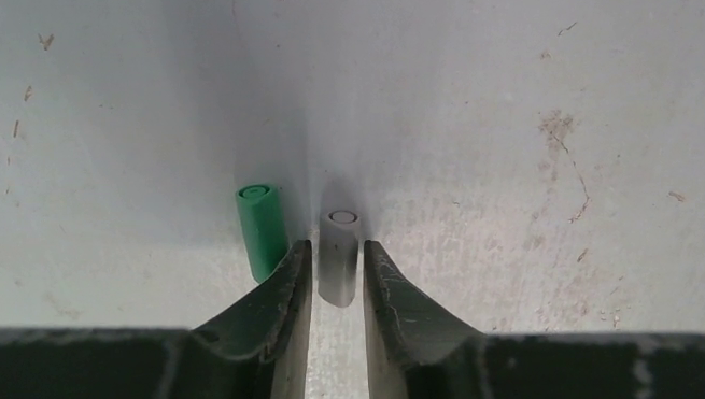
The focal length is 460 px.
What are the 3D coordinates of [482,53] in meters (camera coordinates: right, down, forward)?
(0.037, -0.041, 0.131)

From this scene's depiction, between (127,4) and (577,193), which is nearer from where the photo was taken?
(127,4)

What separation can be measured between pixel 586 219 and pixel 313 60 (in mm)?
108

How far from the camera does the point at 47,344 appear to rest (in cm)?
3.4

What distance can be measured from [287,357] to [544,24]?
116mm

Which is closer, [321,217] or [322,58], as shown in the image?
[322,58]

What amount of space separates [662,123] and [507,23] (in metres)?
0.064

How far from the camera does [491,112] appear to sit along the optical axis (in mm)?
139

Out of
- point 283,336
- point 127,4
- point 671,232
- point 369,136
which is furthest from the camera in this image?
point 671,232

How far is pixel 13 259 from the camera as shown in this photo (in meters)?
0.142

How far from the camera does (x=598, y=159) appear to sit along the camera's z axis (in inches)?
5.95

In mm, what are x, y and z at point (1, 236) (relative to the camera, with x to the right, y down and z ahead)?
(-107, 11, 138)

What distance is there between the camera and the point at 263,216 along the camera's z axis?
0.450ft

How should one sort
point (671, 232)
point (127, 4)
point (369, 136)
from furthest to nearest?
point (671, 232)
point (369, 136)
point (127, 4)

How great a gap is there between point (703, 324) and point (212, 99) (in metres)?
0.211

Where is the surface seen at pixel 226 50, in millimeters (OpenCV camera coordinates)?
(-34, -40, 122)

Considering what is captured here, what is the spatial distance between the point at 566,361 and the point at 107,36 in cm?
12.6

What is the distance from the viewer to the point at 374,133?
0.138 meters

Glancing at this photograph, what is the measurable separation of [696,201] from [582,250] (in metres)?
0.042

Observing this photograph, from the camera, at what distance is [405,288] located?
10.2cm

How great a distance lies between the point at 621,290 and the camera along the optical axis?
0.179 m

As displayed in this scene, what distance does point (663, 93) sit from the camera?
14.3cm

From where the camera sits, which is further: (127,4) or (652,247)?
(652,247)
